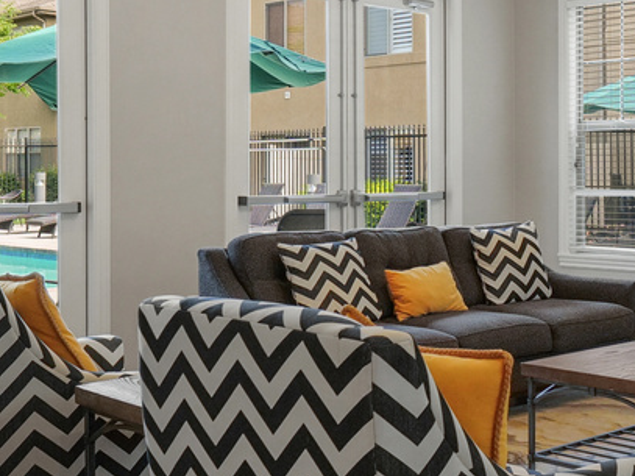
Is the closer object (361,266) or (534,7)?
(361,266)

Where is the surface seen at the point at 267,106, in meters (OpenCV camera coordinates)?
(-0.28, -0.75, 6.38)

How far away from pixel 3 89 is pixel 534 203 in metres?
3.57

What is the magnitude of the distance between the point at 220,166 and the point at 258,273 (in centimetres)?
122

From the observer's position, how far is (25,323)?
3044 mm

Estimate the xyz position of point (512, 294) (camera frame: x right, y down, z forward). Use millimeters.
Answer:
(1021, 297, 5754)

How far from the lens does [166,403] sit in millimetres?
2132

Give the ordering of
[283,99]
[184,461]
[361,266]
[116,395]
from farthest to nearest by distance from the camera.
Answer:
1. [283,99]
2. [361,266]
3. [116,395]
4. [184,461]

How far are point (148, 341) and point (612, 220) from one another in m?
5.35

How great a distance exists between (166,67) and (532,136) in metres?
2.73

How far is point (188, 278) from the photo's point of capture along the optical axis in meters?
6.04

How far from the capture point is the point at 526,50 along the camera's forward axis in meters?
7.41

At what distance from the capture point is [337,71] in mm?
6683

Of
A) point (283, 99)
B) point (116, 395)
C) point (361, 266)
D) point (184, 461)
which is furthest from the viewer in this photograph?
point (283, 99)

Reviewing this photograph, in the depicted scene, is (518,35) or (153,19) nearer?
(153,19)

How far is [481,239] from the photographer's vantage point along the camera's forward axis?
5.87 metres

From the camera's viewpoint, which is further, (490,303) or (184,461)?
(490,303)

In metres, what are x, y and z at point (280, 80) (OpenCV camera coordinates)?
(-0.21, -0.91, 6.42)

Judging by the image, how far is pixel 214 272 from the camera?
5.08 metres

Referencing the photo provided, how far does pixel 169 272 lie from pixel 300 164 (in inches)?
41.8

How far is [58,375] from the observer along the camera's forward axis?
304 cm

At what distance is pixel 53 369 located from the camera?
3.04m

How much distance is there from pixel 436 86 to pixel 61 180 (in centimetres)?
263
